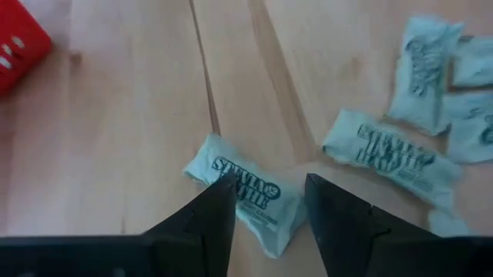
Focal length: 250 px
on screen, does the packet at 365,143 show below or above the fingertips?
In the shot, the packet at 365,143 is above the fingertips.
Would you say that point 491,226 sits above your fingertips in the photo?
No.
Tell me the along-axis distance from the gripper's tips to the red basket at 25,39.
About 6.2 cm along the axis.
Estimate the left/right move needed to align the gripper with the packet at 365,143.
Around 4.0 cm right.
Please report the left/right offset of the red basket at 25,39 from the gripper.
Close to 14.4 cm left.
